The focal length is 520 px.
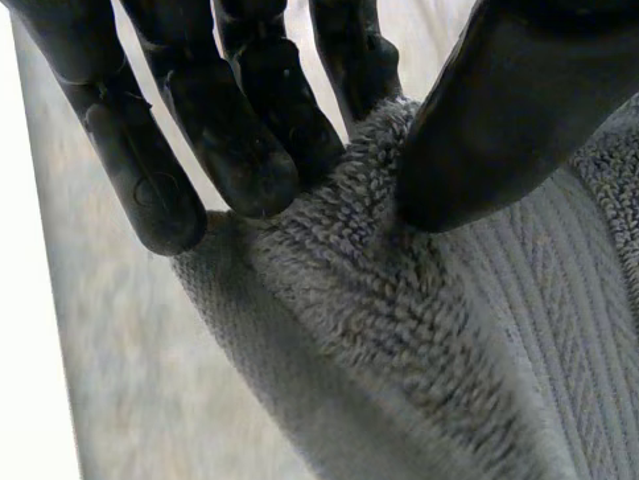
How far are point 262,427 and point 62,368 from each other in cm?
24.2

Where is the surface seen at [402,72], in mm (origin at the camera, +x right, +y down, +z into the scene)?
(113, -229, 709)

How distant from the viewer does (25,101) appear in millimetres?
675

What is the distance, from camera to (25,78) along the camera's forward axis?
68.1cm

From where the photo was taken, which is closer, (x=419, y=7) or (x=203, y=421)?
(x=203, y=421)

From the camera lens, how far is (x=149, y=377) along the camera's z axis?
607 mm

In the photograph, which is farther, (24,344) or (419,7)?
(419,7)

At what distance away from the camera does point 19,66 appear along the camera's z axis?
680 mm

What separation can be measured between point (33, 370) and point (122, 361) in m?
0.094

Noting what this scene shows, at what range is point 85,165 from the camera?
66.2 cm

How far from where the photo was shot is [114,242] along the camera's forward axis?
641 mm

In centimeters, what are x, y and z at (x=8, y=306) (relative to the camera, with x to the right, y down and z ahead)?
(-35.7, 7.6, 59.3)

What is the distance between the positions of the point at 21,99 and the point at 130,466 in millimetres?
480

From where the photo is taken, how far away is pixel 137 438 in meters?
0.591

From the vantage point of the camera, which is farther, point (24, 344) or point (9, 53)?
point (9, 53)

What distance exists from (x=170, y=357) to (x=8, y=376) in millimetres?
174

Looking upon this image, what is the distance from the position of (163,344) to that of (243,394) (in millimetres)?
113

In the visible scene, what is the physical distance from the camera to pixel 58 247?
637mm

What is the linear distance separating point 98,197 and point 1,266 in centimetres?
13.5

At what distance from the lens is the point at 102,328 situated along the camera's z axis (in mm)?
618

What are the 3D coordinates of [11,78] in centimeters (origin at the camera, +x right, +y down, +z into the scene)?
(-40.2, -21.0, 67.4)
